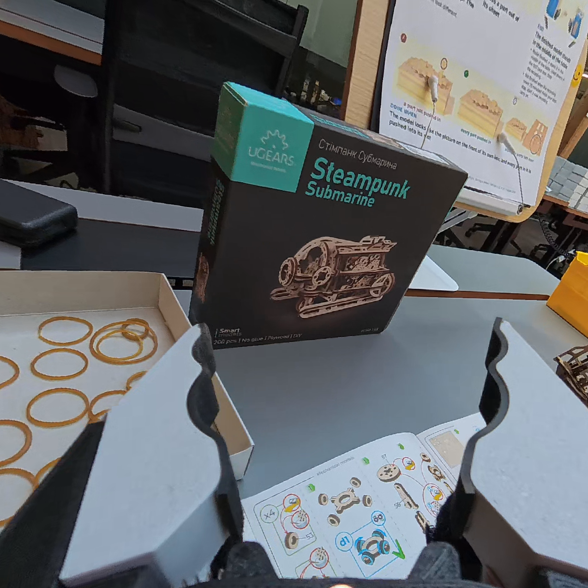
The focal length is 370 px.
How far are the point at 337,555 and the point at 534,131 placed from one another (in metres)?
0.53

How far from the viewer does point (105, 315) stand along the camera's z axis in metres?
0.30

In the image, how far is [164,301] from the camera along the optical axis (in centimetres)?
30.6

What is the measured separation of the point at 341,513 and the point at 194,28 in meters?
1.19

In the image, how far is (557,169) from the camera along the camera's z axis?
290.1 cm

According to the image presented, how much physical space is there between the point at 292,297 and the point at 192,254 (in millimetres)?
157

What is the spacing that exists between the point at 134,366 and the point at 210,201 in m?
0.12

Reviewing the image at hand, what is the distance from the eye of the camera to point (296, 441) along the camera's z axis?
0.24 m

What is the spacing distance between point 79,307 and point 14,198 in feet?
0.44

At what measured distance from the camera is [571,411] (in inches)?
2.94

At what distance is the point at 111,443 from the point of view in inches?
3.29

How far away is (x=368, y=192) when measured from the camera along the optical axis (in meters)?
0.27

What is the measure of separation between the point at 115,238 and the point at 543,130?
1.688 feet

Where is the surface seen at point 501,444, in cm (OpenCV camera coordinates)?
(4.4, 3.2, 6.9)

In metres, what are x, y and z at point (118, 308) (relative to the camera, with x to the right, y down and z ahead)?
(-0.129, 0.015, 0.308)

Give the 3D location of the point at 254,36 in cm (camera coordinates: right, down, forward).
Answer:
(-8.2, -63.4, 108.3)

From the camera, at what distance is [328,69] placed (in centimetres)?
414.1

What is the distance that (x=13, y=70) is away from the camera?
133.0cm
